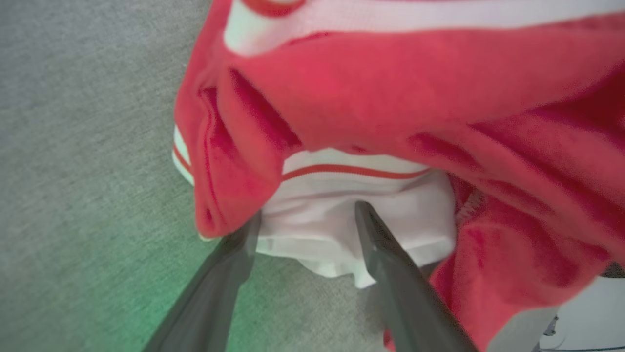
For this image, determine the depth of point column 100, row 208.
3.5 in
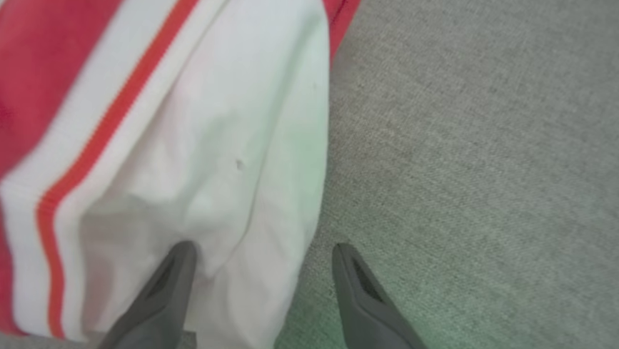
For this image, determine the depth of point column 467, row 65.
5.7 in
